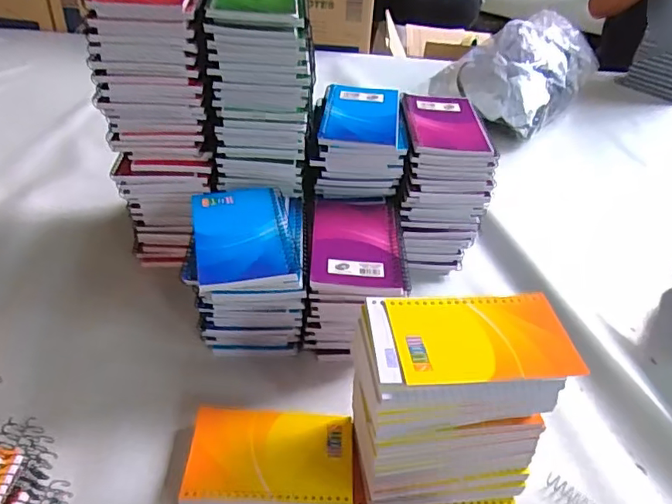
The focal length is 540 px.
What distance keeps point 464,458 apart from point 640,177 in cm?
75.9

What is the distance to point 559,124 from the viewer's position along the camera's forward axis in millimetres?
1006

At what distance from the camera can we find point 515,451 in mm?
419

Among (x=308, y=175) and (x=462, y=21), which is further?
(x=462, y=21)

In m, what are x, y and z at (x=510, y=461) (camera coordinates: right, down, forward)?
(0.139, 0.166, 0.426)

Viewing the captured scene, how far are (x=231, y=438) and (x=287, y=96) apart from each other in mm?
316

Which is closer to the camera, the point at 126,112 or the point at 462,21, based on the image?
the point at 126,112

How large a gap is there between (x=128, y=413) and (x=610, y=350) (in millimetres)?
481

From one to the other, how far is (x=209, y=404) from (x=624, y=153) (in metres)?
0.861

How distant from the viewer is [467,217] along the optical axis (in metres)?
0.610

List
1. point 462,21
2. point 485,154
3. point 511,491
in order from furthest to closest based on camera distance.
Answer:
point 462,21 → point 485,154 → point 511,491

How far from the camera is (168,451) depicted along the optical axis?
1.495 ft

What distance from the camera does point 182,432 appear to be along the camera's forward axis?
1.533 feet

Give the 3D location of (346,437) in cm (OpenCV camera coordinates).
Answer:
(0.9, 15.7, 45.9)

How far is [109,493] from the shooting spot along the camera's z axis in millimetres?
425

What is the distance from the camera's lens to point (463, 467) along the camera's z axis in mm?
415

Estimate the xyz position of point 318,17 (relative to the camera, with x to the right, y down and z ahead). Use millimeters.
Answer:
(-38, -515, 1194)

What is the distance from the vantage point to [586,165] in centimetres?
94.8

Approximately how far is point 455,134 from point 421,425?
1.082 feet

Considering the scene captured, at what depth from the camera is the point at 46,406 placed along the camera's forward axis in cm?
47.8

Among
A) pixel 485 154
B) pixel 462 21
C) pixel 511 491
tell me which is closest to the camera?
pixel 511 491

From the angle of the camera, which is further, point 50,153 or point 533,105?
point 533,105

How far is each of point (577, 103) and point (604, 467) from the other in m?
0.814
